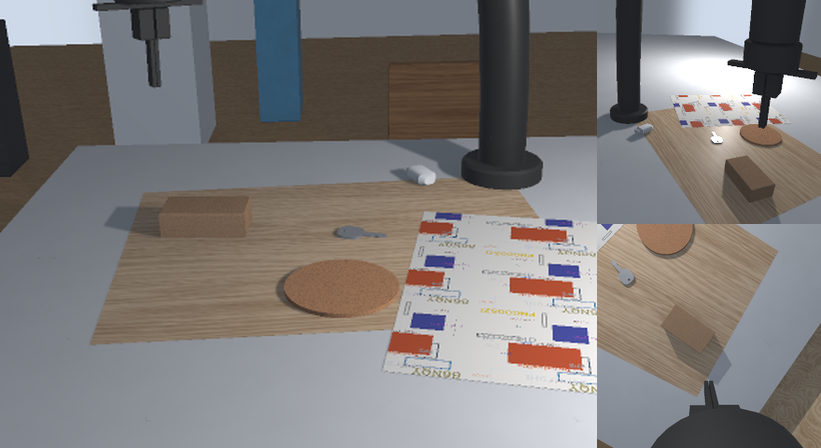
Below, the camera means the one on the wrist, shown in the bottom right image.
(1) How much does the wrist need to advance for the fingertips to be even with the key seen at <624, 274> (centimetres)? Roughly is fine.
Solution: 14 centimetres
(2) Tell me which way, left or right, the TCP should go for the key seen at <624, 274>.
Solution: left
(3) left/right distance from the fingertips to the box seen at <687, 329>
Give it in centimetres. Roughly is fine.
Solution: left 3 centimetres
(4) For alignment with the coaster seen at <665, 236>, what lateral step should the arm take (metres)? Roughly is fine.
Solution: left 0.07 metres
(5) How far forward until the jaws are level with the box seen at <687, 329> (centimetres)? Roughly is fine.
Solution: 11 centimetres
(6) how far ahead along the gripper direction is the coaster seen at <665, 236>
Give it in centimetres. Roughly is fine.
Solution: 14 centimetres
